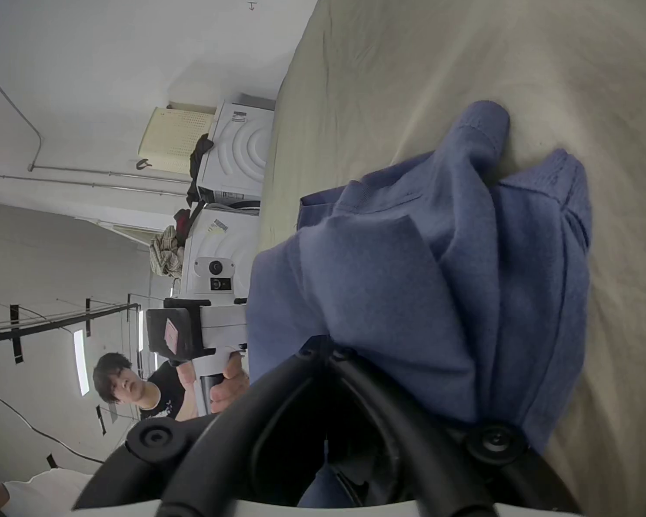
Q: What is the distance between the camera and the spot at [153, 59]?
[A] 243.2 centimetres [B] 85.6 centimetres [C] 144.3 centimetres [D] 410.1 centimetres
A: B
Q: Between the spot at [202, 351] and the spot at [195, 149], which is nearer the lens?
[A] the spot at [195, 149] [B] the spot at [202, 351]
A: B
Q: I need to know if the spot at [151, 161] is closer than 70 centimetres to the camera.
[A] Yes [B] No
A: B
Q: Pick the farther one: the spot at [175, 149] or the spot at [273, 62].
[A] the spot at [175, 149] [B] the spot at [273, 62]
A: A
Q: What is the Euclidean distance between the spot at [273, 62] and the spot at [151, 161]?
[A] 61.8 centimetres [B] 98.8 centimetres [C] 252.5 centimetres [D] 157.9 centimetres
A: B
